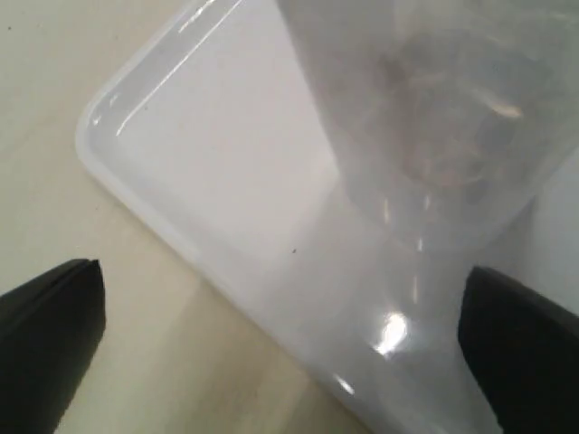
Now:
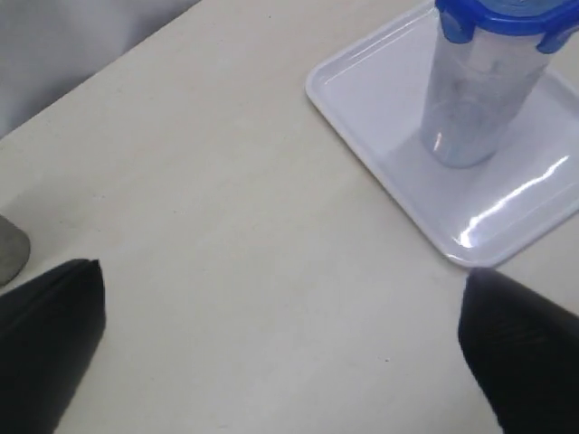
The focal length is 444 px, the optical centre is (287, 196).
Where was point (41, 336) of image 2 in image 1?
on the gripper
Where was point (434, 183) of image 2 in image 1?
[423, 310]
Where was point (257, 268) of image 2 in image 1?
out of view
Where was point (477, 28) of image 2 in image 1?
out of view
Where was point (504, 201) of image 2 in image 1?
out of view
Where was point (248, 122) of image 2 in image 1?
out of view
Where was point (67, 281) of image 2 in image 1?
on the gripper
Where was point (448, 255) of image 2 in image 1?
out of view
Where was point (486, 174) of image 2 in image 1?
[546, 247]
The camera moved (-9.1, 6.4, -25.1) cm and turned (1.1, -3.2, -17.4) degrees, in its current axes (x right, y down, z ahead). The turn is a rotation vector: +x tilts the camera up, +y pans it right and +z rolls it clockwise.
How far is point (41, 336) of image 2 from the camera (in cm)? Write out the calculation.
In image 1: it moves with the camera, so can't triangulate
Depth by eye ~ 8.0 cm
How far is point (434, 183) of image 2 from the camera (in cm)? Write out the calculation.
In image 1: (423, 310)
Lens distortion: small
Corrected for the turn = (423, 310) rotated by (-1.1, 3.2, 17.4) degrees = (408, 361)
Shift in y = 361 - 183 = 178 px
Pixels from centre = 361 - 196 = 165 px
Depth = (focal length * move down - pixels from centre * move ahead) / shift = (444 * 6.4 - 165 * (-25.1)) / 178 = (2841.6 - (-4141.5)) / 178 = 6983.1 / 178 = 39.2 cm
